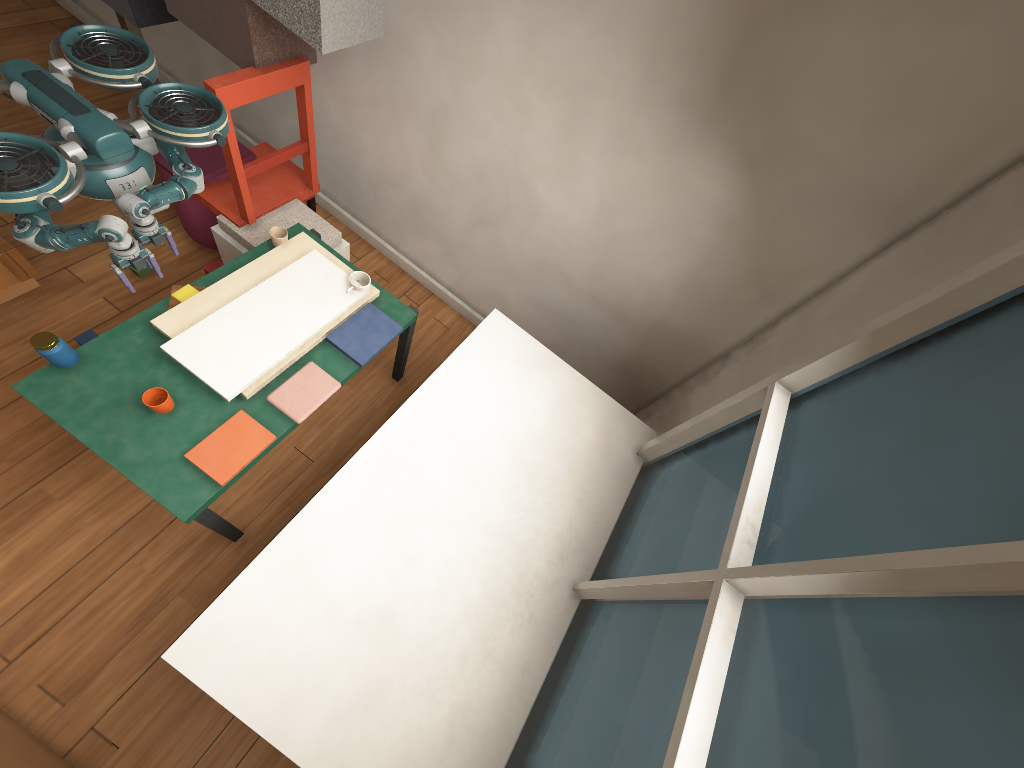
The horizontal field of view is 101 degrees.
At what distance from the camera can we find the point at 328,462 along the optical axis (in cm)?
225.5

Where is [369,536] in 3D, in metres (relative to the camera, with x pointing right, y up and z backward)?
(-0.487, -0.522, -1.440)

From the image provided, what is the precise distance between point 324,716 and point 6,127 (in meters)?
3.70

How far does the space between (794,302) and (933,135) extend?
2.155 feet

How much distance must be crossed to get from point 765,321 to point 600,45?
1.30 metres

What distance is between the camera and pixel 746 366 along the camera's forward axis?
1816mm

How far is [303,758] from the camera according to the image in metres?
1.15

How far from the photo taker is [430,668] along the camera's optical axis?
133.2 cm

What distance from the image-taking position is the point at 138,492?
1.93 m

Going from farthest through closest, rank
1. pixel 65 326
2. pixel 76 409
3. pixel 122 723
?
pixel 65 326
pixel 122 723
pixel 76 409

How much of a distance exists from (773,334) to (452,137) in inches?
69.53

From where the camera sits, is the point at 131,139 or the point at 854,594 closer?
the point at 854,594

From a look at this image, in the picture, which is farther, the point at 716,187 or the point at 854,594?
the point at 716,187

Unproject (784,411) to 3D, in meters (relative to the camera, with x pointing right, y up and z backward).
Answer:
(0.819, -0.083, -1.265)

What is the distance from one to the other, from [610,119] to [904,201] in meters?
1.04

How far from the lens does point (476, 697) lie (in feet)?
4.39

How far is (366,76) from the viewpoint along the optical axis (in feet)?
6.96

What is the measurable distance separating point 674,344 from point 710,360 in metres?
0.20

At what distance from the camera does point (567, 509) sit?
1.72 meters

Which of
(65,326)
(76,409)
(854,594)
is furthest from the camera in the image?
(65,326)

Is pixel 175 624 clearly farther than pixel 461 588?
Yes

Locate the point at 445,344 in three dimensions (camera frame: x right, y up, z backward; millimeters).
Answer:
(-446, 265, -2822)

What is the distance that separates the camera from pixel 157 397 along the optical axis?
143.4 cm
